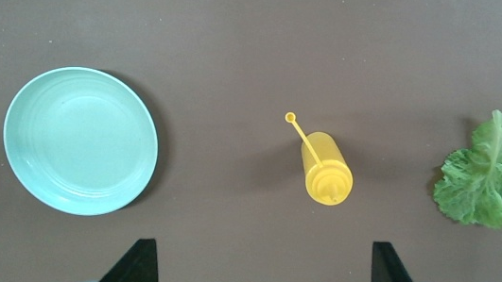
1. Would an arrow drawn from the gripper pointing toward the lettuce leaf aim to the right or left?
right
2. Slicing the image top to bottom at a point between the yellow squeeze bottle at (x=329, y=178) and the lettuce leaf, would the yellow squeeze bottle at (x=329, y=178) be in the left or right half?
left
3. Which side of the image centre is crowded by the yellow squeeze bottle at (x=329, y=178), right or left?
right
